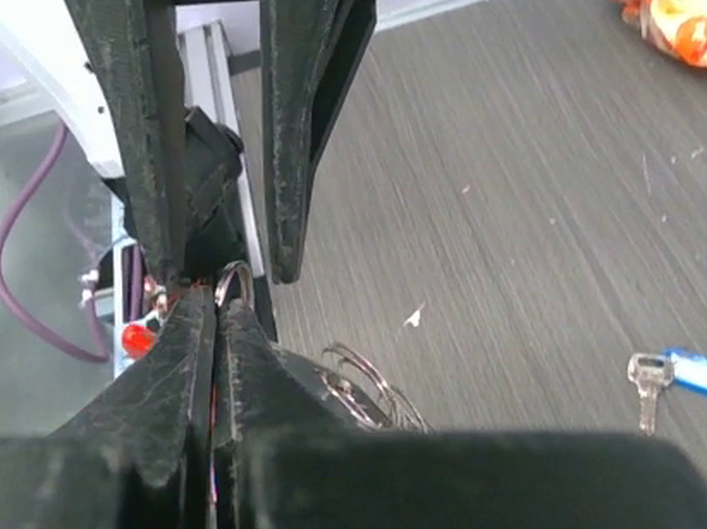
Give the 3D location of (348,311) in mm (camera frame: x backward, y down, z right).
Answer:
(-556, 34, -6)

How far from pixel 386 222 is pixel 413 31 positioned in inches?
8.99

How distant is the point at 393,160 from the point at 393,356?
18.1cm

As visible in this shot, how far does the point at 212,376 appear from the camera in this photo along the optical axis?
0.104 m

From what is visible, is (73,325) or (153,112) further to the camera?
(73,325)

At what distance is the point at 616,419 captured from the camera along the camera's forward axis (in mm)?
487

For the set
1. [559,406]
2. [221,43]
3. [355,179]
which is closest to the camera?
[559,406]

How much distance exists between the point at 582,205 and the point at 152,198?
0.481 metres

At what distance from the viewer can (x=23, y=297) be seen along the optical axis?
608mm

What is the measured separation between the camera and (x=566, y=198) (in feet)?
1.917

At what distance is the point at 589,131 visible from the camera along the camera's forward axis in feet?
2.024

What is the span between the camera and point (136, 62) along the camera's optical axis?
13.5 centimetres

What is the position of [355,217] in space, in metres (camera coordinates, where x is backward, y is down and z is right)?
(-0.605, -0.038, -0.001)

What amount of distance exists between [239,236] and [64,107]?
18.4 cm

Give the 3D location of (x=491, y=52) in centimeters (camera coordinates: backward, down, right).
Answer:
(-68.6, -19.1, 12.0)

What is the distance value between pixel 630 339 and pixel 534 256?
0.085 metres

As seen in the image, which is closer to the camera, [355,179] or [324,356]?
[324,356]

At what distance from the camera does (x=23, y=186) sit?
0.686m

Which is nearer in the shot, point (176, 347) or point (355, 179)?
point (176, 347)

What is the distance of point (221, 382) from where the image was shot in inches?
4.01

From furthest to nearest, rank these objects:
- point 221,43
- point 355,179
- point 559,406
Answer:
point 221,43, point 355,179, point 559,406

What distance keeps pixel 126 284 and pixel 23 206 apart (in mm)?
160

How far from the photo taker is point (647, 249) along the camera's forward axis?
0.550 metres
